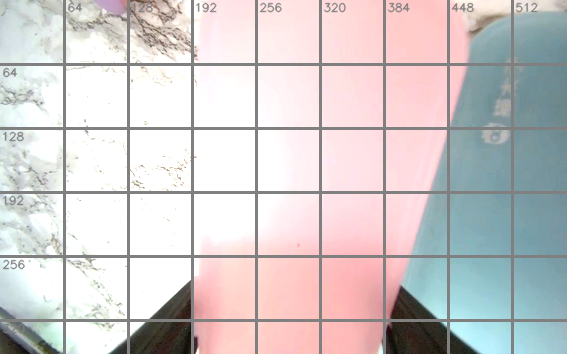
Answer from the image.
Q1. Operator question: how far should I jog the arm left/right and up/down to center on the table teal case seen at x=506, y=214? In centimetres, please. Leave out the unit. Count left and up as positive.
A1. (-11.3, 2.3)

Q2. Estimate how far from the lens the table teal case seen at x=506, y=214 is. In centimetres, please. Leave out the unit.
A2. 10.6

